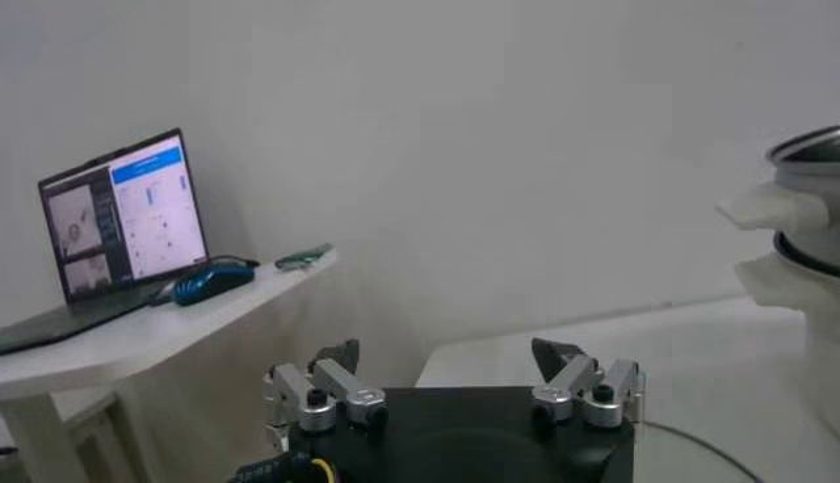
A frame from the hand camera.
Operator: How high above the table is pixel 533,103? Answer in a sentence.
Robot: Its height is 33.2 centimetres.
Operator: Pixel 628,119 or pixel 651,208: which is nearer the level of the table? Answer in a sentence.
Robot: Pixel 651,208 is lower.
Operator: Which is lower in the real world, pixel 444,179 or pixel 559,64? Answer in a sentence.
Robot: Pixel 444,179 is lower.
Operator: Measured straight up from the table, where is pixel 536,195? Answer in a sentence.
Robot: Its height is 20.2 centimetres.
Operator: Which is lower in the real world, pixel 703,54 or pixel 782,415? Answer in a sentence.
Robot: Pixel 782,415 is lower.
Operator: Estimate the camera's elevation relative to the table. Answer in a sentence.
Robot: The camera is at 28.4 centimetres.
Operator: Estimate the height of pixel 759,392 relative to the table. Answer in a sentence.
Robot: It's 0.0 centimetres up.
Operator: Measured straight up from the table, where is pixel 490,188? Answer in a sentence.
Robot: Its height is 22.8 centimetres.
